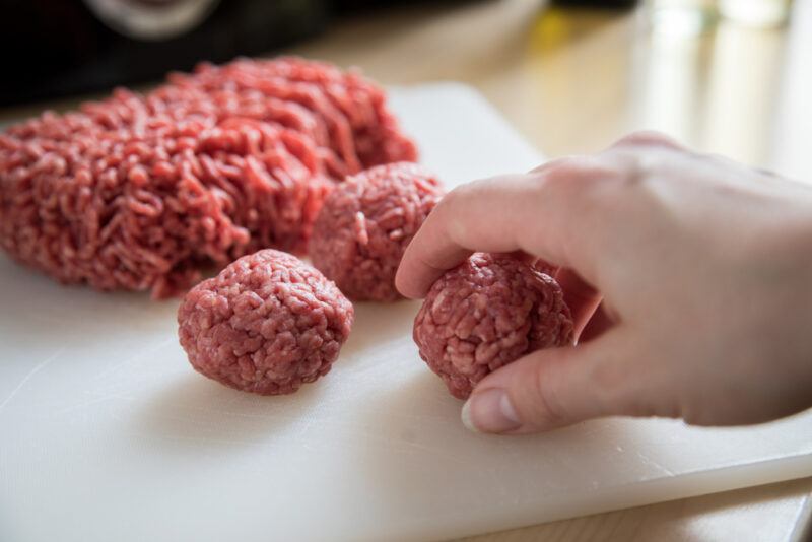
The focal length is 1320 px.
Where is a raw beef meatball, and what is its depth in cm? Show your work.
Location: (265, 324)
Edges: (180, 332), (352, 316)
Apparent size = sqrt((352 - 180)^2 + (332 - 316)^2) = 173 px
Actual size: about 4.8 cm
Distance = focal length * actual size / apparent size = 1320 * 4.8 / 173 = 36.6 cm
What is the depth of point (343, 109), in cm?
48.0
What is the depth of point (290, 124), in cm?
46.2
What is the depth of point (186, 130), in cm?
43.2
